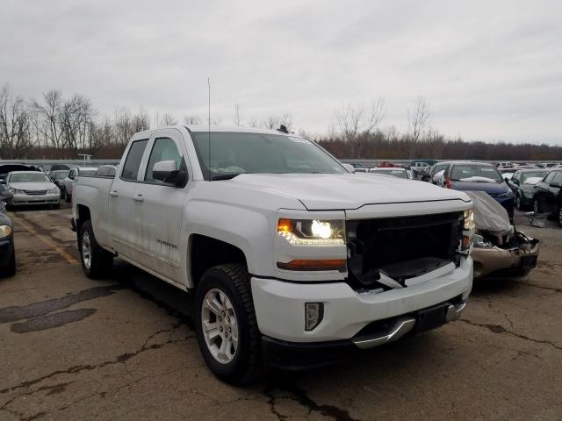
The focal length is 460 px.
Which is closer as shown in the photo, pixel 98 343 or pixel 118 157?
pixel 98 343

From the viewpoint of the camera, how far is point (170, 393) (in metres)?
3.11

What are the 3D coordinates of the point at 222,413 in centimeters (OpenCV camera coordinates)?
(-37, 128, 286)

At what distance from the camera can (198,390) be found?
314 cm

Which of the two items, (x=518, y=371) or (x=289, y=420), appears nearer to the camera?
(x=289, y=420)

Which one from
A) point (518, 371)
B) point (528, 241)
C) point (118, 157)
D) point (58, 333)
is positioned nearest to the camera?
point (518, 371)

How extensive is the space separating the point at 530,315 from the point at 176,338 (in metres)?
3.55

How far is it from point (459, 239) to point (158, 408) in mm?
2474

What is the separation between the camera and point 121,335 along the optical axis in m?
4.16

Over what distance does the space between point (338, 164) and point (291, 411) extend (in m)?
2.60

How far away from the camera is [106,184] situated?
543cm

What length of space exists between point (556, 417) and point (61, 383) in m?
3.30

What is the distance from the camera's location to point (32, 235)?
1039 cm

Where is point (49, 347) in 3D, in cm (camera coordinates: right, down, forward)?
(-198, 117, 389)

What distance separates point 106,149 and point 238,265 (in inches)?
2125

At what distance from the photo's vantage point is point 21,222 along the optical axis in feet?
43.1

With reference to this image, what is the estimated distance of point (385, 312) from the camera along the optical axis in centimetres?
278

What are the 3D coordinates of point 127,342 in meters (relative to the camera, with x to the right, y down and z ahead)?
(-1.35, 1.16, 4.00)

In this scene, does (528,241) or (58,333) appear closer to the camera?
(58,333)

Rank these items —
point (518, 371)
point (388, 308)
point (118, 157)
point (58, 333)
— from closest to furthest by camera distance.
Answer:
point (388, 308) < point (518, 371) < point (58, 333) < point (118, 157)

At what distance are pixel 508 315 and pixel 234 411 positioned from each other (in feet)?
10.5

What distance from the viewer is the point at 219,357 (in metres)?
3.28

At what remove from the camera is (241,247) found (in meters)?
2.92
